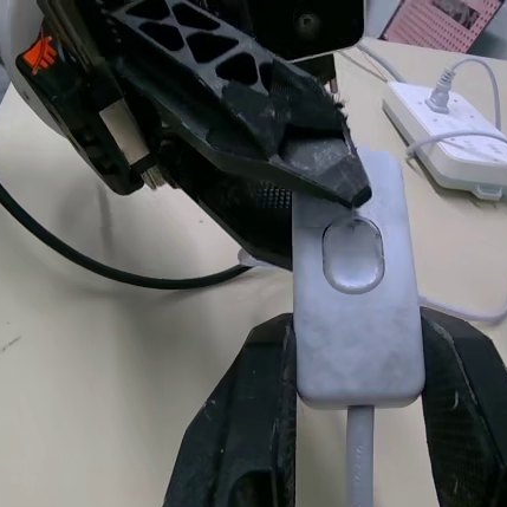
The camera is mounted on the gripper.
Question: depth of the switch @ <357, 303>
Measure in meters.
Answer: 0.088m.

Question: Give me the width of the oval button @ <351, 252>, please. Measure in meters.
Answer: 0.011m.

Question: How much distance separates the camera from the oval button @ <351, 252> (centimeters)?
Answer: 9.1cm.

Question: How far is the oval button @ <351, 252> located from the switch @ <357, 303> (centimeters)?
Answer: 1.0cm.

